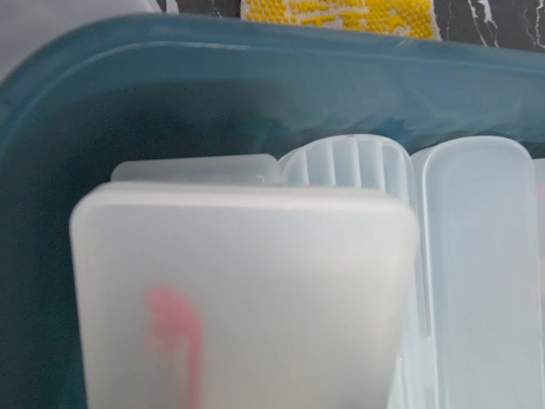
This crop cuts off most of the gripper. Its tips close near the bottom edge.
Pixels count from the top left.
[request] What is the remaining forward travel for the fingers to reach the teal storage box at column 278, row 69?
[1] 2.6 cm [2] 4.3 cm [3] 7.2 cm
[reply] 2
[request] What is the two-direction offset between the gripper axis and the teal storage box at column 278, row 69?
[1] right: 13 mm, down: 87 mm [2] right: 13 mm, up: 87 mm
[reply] 2
